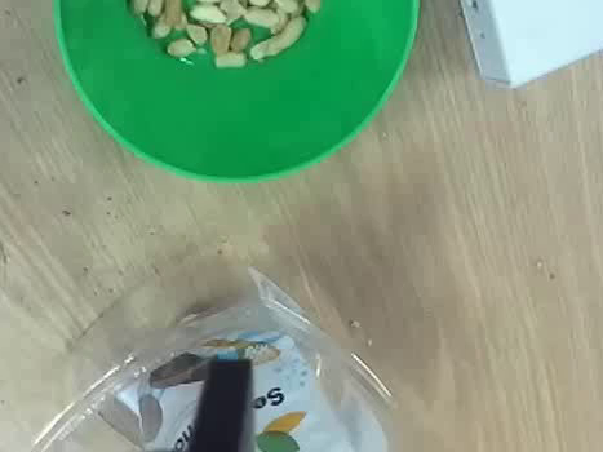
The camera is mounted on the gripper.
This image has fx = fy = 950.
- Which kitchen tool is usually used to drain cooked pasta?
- A colander
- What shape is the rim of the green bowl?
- The rim of the green bowl is round.
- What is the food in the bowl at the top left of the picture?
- Peanuts
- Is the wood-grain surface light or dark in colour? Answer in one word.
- Light
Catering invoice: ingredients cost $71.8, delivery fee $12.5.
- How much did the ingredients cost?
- $71.8
- distance from camera to the packet at (305, 406) (mm)? No need to be exact.
- 442 millimetres.
